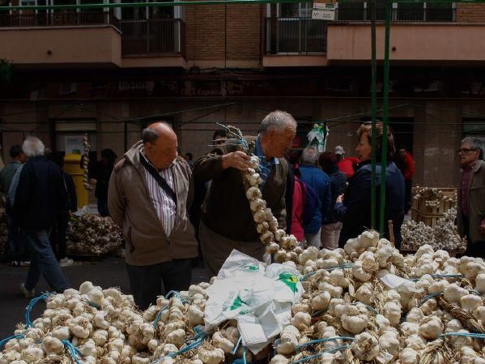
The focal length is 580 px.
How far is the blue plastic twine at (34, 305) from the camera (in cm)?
263.8
